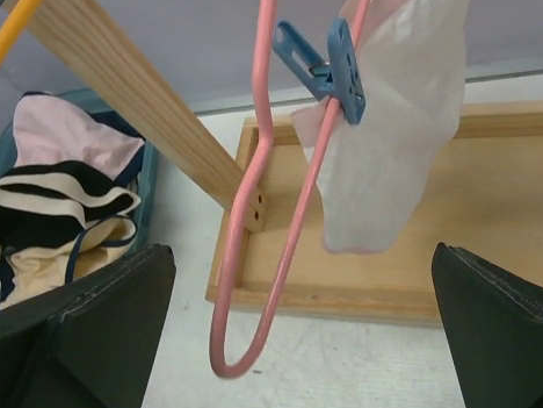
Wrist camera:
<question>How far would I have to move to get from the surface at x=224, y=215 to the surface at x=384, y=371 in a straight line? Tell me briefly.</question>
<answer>240 millimeters</answer>
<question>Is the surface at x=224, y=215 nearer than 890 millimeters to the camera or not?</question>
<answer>yes</answer>
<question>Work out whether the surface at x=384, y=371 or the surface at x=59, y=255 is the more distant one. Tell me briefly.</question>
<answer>The surface at x=59, y=255, by depth.</answer>
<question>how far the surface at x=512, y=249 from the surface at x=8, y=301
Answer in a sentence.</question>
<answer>They're about 555 millimeters apart.</answer>
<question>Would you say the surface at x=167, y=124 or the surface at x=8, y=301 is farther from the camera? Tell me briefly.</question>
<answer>The surface at x=8, y=301, I'd say.</answer>
